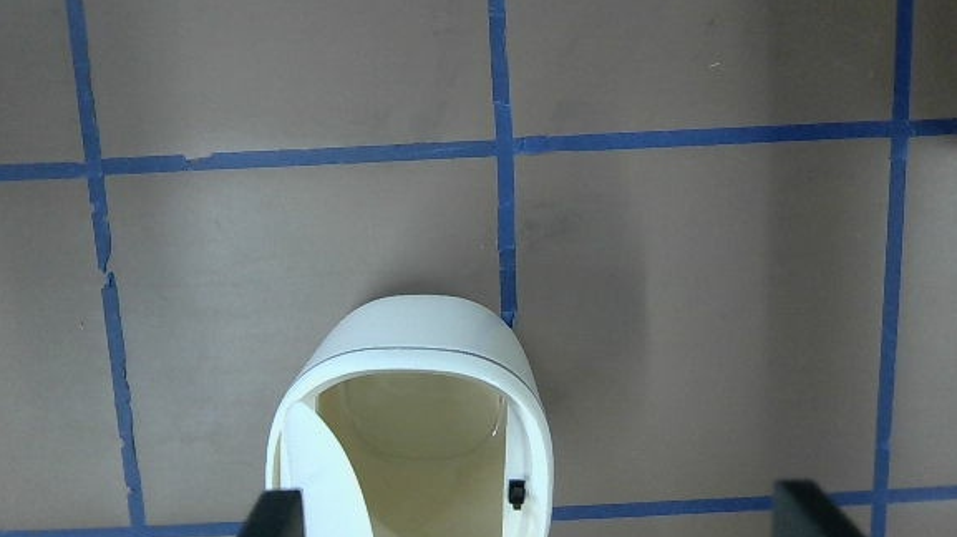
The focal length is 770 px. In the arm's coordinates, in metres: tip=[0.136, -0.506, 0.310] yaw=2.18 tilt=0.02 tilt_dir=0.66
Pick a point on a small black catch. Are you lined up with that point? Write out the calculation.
Small black catch: pixel (514, 494)
Going straight down, the gripper lands at: (497, 262)
Error right in the image ≈ 0.004 m
Error up in the image ≈ -0.087 m
Image right, in the arm's axes = (cos(yaw), sin(yaw)) = (cos(2.18), sin(2.18)) = (-0.572, 0.820)
Image up, in the arm's axes = (-sin(yaw), cos(yaw)) = (-0.820, -0.572)
Move = error right × image right + error up × image up = 0.004 × (-0.572, 0.820) + (-0.087) × (-0.820, -0.572) = (0.069, 0.053) m
Goal = tip + move = (0.136, -0.506) + (0.069, 0.053) = (0.205, -0.453) m
Length of the move = √(0.069² + 0.053²) = 0.087 m
Lined up (within 0.02 m)? 0.087 ≥ 0.02, so no
